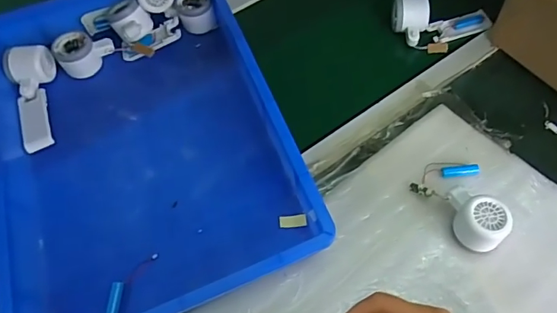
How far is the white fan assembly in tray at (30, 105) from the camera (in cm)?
67.5
